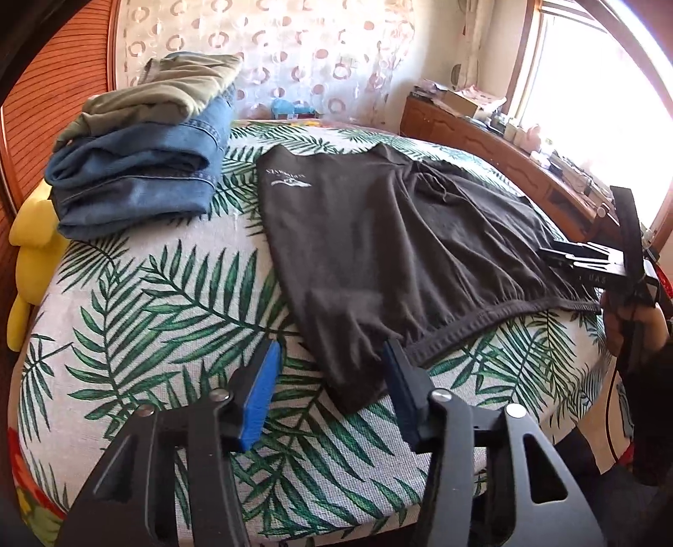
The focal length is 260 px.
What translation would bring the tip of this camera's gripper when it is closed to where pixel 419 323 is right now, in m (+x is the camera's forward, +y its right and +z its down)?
(0.011, 0.051, -0.012)

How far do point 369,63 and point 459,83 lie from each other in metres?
0.744

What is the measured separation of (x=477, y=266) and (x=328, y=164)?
0.591 ft

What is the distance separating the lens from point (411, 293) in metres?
0.155

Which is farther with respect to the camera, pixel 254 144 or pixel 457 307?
pixel 254 144

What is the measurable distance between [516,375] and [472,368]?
4.0 cm

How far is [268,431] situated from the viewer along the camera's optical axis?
0.099m

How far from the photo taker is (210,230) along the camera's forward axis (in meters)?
0.176

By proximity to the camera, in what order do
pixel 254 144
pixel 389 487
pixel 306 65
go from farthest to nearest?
pixel 306 65 → pixel 254 144 → pixel 389 487

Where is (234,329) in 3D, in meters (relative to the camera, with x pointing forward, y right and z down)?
(0.129, -0.050, 0.024)

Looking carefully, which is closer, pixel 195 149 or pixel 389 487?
pixel 389 487

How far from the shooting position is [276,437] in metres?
0.098

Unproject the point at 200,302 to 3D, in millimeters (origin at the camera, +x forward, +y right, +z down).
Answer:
(136, -74, 11)

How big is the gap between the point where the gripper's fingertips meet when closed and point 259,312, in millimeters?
44

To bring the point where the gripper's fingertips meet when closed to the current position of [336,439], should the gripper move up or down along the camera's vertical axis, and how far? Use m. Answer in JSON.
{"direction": "down", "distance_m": 0.034}

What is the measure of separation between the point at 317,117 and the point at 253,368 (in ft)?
6.684

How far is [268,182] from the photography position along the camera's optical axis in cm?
21.0

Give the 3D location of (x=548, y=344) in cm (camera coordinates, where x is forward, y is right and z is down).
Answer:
(15.4, 17.9, 5.0)

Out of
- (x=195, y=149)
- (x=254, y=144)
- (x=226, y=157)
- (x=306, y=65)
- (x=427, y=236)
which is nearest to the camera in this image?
(x=195, y=149)

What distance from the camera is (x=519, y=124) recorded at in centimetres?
122.9

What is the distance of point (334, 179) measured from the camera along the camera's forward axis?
0.239 m

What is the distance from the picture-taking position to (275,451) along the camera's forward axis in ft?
0.307

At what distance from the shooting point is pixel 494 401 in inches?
4.74

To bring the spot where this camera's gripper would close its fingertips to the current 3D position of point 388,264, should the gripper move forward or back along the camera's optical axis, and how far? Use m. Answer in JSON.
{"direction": "forward", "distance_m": 0.041}

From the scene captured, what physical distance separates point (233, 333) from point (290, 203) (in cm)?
11.7

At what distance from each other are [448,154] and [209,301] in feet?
1.520

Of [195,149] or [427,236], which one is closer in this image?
[195,149]
